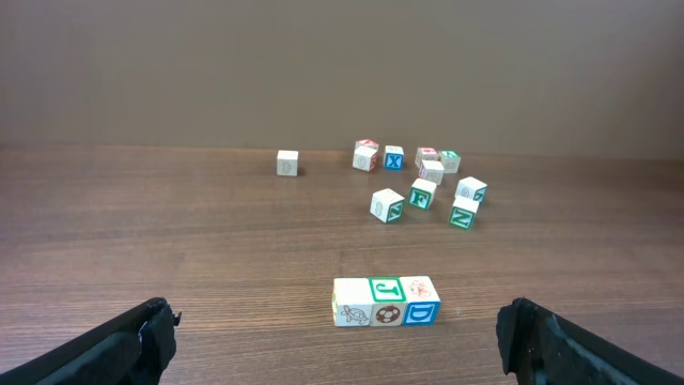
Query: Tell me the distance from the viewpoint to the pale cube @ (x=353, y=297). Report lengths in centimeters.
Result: I'd say 29.8 cm.
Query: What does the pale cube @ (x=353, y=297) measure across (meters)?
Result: About 0.036 m across.
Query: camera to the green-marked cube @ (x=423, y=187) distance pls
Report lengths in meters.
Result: 0.483 m or so.
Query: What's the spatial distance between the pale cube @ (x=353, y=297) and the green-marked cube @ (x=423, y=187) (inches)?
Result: Approximately 9.2 in.
